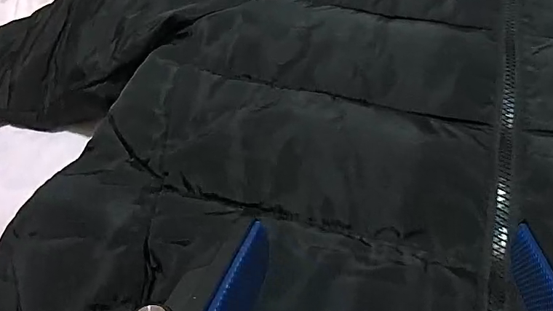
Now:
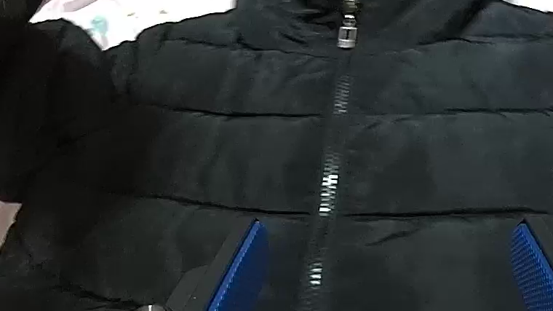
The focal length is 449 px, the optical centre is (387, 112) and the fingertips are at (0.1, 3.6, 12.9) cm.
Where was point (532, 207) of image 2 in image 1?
out of view
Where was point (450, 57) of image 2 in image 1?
out of view
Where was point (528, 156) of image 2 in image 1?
out of view
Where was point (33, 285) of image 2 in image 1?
[130, 185]
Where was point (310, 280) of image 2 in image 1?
[497, 195]
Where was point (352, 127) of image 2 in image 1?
[526, 46]
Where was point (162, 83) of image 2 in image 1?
out of view
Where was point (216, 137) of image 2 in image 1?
[373, 35]
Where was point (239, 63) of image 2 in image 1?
out of view
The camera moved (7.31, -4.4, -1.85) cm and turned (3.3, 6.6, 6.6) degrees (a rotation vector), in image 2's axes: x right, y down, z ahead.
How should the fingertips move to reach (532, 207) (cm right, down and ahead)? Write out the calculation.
Match in image 1: out of view, so can't triangulate
Depth ≈ 24.2 cm
Right of the camera ≈ 8.2 cm
Down from the camera ≈ 5.4 cm
From the fingertips = (right, down, depth) − fingertips = (8.2, 5.4, 24.2) − (0.1, 3.6, 12.9) = (8.1, 1.8, 11.3) cm
Between the fingers? no
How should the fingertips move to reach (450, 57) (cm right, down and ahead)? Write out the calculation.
Match in image 1: out of view, so can't triangulate
Depth ≈ 32.9 cm
Right of the camera = (x − centre x) × depth / focal length = (450 − 387) × 32.9 / 449 = 4.6 cm
Down from the camera = (y − centre y) × depth / focal length = (57 − 112) × 32.9 / 449 = -4.0 cm
From the fingertips = (right, down, depth) − fingertips = (4.6, -4.0, 32.9) − (0.1, 3.6, 12.9) = (4.5, -7.6, 20.0) cm
Between the fingers? no
